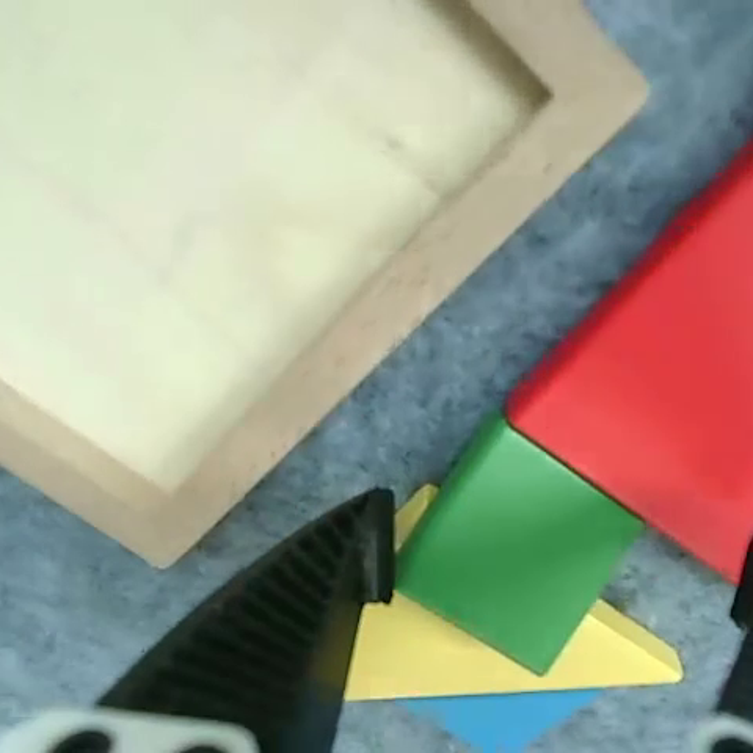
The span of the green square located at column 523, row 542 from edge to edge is 3.4 cm.
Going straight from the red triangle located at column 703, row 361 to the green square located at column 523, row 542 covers 4.3 cm.
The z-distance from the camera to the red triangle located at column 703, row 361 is 11.1 cm.
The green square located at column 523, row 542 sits 12.3 cm from the camera.
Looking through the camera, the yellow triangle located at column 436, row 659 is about 14.3 cm away.
